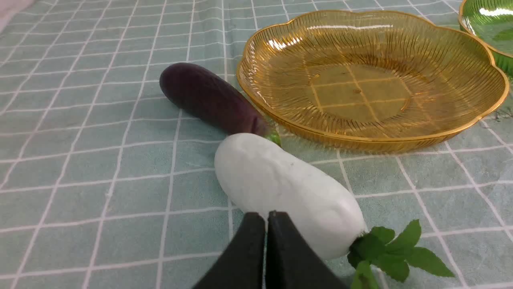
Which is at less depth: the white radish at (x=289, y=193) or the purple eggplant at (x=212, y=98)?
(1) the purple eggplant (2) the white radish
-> 2
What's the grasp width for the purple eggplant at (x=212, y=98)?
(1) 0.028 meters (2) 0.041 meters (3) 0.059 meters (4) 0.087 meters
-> 2
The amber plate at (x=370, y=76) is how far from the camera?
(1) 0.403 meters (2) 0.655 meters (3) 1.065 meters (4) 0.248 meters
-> 1
